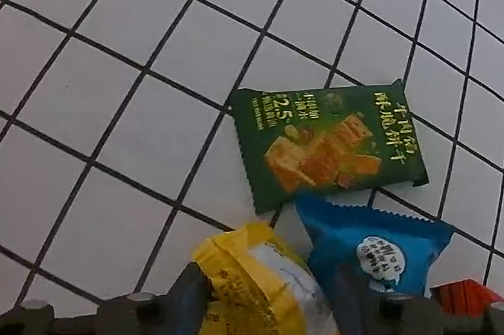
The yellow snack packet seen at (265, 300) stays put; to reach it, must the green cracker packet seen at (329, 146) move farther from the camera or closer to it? closer
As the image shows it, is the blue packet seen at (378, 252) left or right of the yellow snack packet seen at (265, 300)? right
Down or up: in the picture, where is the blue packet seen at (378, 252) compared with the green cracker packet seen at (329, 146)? down
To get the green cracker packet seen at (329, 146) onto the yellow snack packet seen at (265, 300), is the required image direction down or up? down
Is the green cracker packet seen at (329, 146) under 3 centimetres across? no
